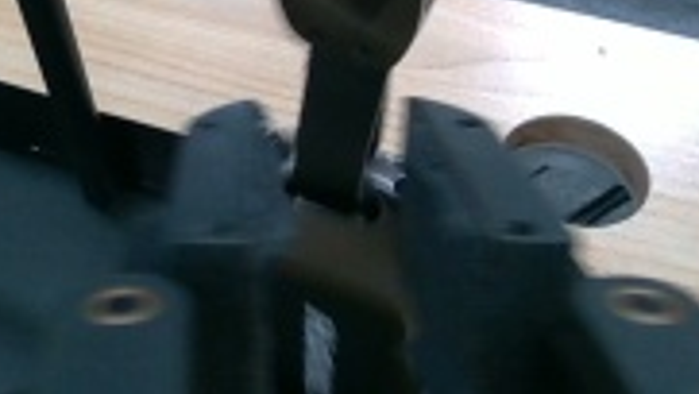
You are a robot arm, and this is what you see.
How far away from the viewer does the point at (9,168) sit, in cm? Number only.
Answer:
27.9
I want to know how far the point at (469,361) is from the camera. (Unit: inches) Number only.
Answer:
3.2
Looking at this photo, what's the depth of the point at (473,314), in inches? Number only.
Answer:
3.2
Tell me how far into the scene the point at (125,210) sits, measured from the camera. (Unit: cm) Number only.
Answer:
27.1
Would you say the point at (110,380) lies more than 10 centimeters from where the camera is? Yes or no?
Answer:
No
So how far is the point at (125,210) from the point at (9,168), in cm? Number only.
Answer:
4.6
